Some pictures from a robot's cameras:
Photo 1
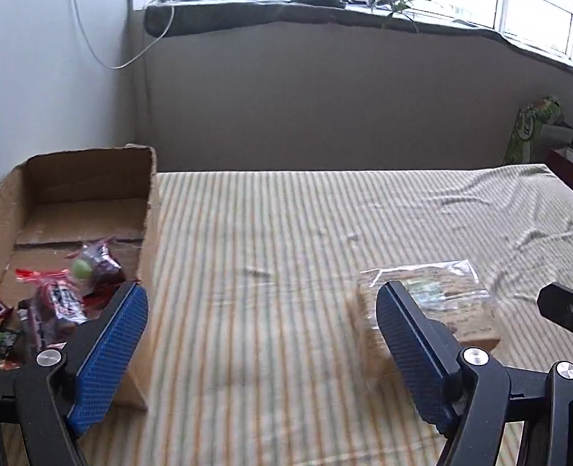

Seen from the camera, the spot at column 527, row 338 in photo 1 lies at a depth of 24.8 centimetres.
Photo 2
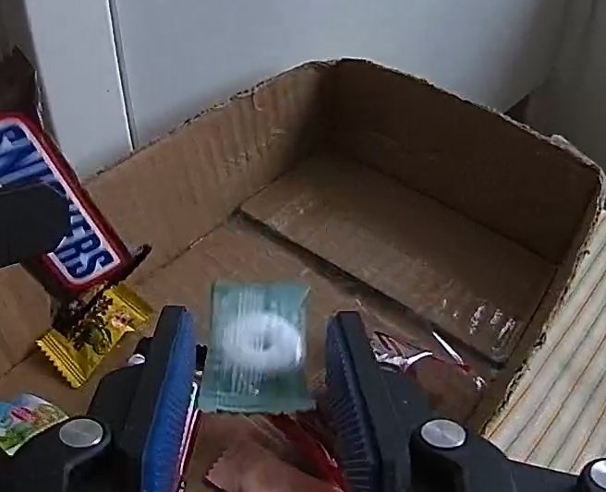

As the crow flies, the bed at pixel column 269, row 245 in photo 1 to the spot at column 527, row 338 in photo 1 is 25.8 centimetres.
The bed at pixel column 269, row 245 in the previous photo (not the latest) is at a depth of 33.0 centimetres.
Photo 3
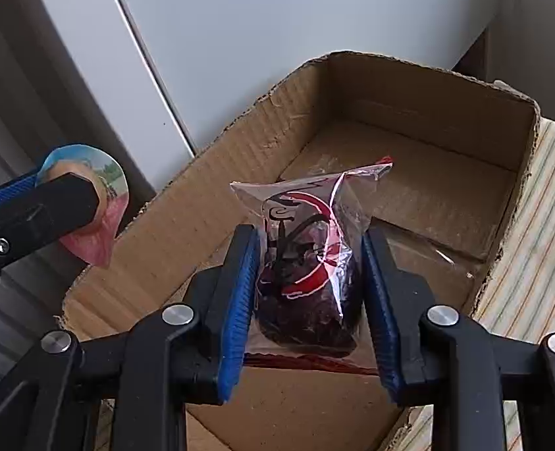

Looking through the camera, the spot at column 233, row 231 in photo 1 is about 34.2 centimetres away.
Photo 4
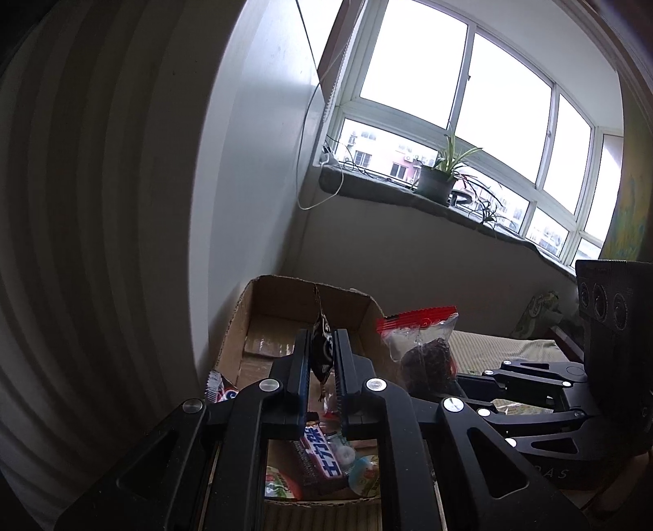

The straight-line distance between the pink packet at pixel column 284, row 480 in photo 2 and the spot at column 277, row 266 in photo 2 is 10.8 centimetres.
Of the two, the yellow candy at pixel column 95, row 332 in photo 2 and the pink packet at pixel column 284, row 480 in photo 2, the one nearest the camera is the pink packet.
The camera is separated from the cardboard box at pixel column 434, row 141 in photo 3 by 26.7 centimetres.
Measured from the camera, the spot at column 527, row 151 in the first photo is 86.1 centimetres away.
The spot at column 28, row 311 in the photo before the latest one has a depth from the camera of 37.1 centimetres.
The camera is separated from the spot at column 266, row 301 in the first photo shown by 27.8 centimetres.
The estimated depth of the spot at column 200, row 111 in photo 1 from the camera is 77.1 centimetres.
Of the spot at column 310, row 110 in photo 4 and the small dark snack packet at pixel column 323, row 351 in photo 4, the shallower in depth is the small dark snack packet at pixel column 323, row 351 in photo 4.
